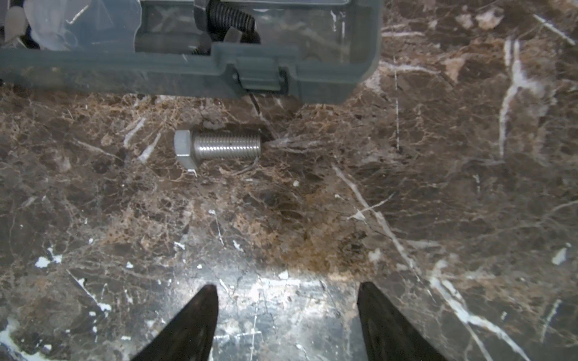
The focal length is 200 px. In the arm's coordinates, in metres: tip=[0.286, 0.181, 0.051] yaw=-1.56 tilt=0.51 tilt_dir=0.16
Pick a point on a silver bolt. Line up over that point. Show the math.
Silver bolt: at (219, 148)
Where the gripper would land: (294, 262)
Offset right in the image ≈ -0.045 m
Offset up in the image ≈ 0.069 m
Image right, in the arm's axes = (cos(yaw), sin(yaw)) = (cos(-1.56), sin(-1.56)) = (0.011, -1.000)
Image up, in the arm's axes = (-sin(yaw), cos(yaw)) = (1.000, 0.011)
Move = offset right × image right + offset up × image up = -0.045 × (0.011, -1.000) + 0.069 × (1.000, 0.011) = (0.069, 0.046) m
Target = tip + move = (0.286, 0.181) + (0.069, 0.046) = (0.355, 0.227) m
Length of the move = √(0.069² + 0.046²) = 0.083 m
Lined up before the move (within 0.02 m)? 0.083 ≥ 0.02, so no
